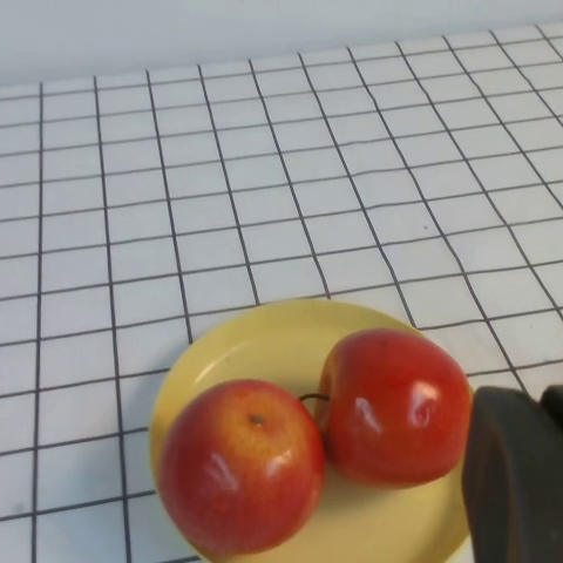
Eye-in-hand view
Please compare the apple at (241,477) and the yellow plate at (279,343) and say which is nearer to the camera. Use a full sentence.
Between the apple at (241,477) and the yellow plate at (279,343), the one that comes first in depth is the apple.
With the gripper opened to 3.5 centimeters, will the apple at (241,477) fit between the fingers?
no
